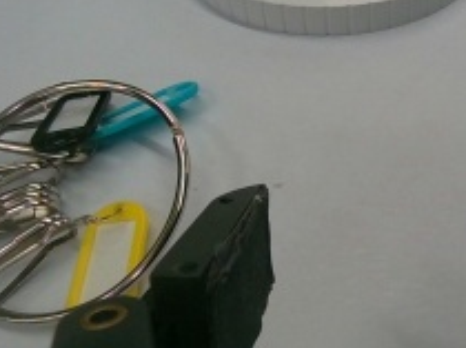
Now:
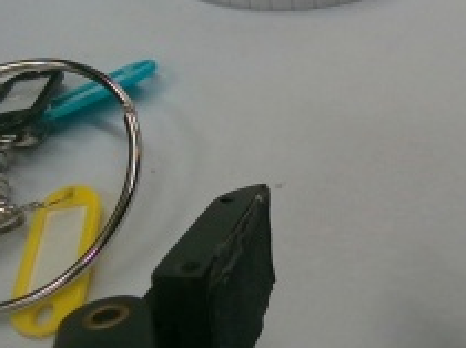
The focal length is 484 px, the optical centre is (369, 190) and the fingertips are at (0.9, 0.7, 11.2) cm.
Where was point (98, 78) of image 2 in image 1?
[144, 98]
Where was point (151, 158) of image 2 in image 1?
[194, 176]
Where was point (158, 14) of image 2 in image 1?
[199, 37]
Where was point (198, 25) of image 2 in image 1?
[237, 48]
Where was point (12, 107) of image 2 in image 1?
[66, 125]
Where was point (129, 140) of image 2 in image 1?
[178, 160]
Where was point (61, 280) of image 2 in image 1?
[112, 292]
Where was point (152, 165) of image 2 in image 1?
[194, 183]
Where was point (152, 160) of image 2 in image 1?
[194, 178]
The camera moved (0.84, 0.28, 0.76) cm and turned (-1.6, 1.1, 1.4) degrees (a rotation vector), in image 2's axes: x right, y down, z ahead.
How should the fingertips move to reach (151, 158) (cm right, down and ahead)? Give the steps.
In image 1: (194, 176)
Lens distortion: small
With the camera's turn undone = (194, 176) rotated by (1.6, -1.1, -1.4) degrees = (183, 167)
Shift in x = 183 - 151 = 32 px
Pixels from centre = 183 - 369 = -186 px
Depth = (focal length × move right - pixels from centre × move ahead) / shift = (484 × 0.84 - (-186) × 0.76) / 32 = (406.56 - (-141.36)) / 32 = 547.92 / 32 = 17.1 cm
Right of the camera = (x - centre x) × depth / focal length = (151 - 369) × 17.1 / 484 = -7.7 cm
Down from the camera = (y - centre y) × depth / focal length = (158 - 190) × 17.1 / 484 = -1.1 cm
Offset = (right, down, depth) - fingertips = (-7.7, -1.1, 17.1) - (0.9, 0.7, 11.2) = (-8.6, -1.8, 5.9) cm
Between the fingers? no
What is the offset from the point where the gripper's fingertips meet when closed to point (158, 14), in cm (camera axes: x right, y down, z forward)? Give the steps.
In image 1: (199, 37)
Lens distortion: small
With the camera's turn undone = (199, 37) rotated by (1.6, -1.1, -1.4) degrees = (183, 25)
Shift in x = 183 - 158 = 25 px
Pixels from centre = 183 - 369 = -186 px
Depth = (focal length × move right - pixels from centre × move ahead) / shift = (484 × 0.84 - (-186) × 0.76) / 25 = (406.56 - (-141.36)) / 25 = 547.92 / 25 = 21.9 cm
Right of the camera = (x - centre x) × depth / focal length = (158 - 369) × 21.9 / 484 = -9.5 cm
Down from the camera = (y - centre y) × depth / focal length = (14 - 190) × 21.9 / 484 = -8.0 cm
Offset = (right, down, depth) - fingertips = (-9.5, -8.0, 21.9) - (0.9, 0.7, 11.2) = (-10.4, -8.7, 10.7) cm
Between the fingers? no
